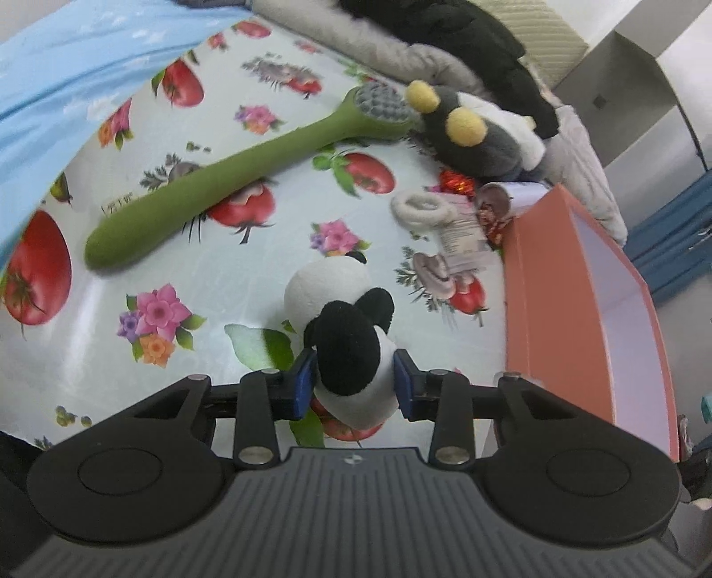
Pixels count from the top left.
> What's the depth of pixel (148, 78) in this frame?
around 286 mm
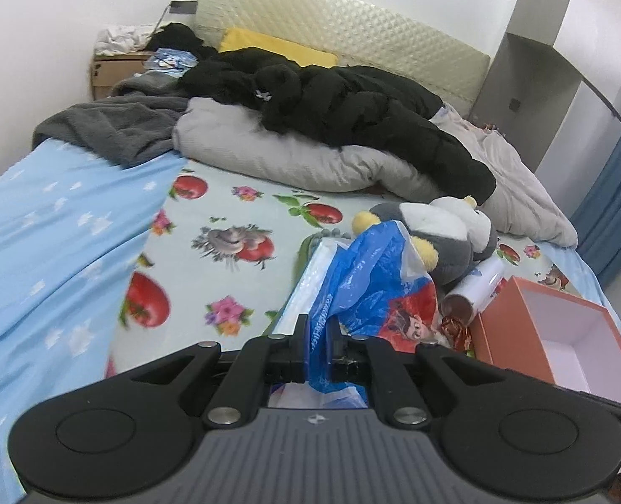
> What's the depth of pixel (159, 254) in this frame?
around 391 mm
